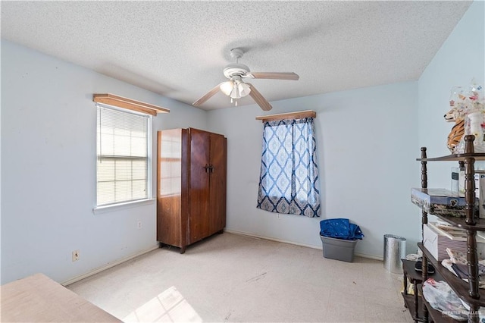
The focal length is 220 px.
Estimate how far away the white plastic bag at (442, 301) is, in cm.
141.5
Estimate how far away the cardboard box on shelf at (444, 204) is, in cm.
128.4
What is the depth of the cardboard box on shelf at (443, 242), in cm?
140.9
